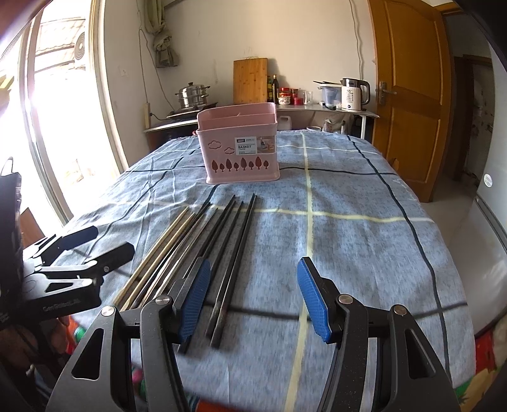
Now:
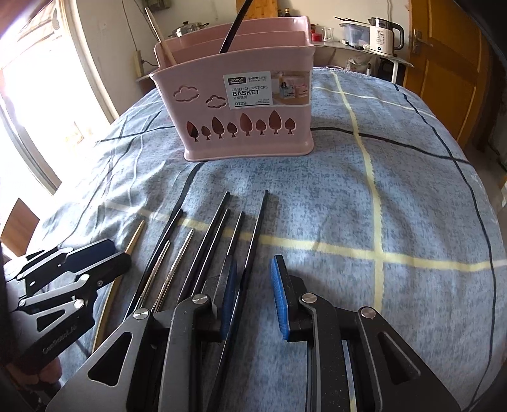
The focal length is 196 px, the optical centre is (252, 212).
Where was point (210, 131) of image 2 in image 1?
[224, 166]
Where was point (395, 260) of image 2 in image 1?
[319, 214]
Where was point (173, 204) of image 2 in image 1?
[203, 201]
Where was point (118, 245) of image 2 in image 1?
[168, 218]
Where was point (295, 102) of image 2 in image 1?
[268, 151]
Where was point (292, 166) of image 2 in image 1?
[267, 184]
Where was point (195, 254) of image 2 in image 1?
[218, 217]
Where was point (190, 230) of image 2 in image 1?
[215, 209]
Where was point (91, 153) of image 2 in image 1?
[125, 178]
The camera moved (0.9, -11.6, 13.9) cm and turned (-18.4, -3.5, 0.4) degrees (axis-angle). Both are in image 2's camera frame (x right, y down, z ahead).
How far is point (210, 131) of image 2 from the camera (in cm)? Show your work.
Match in image 1: (224, 166)
Lens distortion: too large to triangulate
Estimated depth ≈ 18.1 cm
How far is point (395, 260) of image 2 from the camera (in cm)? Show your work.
Match in image 1: (319, 214)
Lens distortion: too large to triangulate
Estimated depth ≈ 10.9 cm
